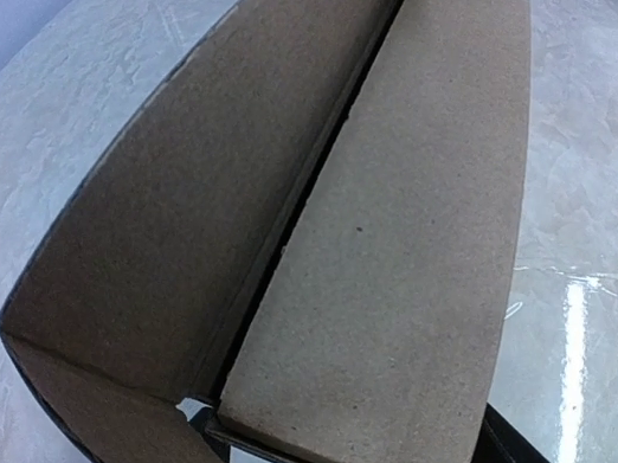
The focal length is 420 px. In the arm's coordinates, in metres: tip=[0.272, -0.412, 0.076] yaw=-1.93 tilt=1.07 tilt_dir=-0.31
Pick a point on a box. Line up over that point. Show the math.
Box: pixel (156, 297)
Going straight down, the gripper lands at: (343, 425)
Error right in the image ≈ -0.029 m
Error up in the image ≈ 0.016 m
Image right, in the arm's axes = (cos(yaw), sin(yaw)) = (cos(-1.93), sin(-1.93)) = (-0.352, -0.936)
Image up, in the arm's axes = (-sin(yaw), cos(yaw)) = (0.936, -0.352)
Move = error right · image right + error up · image up = -0.029 · (-0.352, -0.936) + 0.016 · (0.936, -0.352) = (0.025, 0.022) m
New position = tip + move = (0.272, -0.412) + (0.025, 0.022) = (0.297, -0.390) m
Length of the move = √(0.025² + 0.022²) = 0.033 m
Already lined up (within 0.02 m)? 0.033 ≥ 0.02, so no
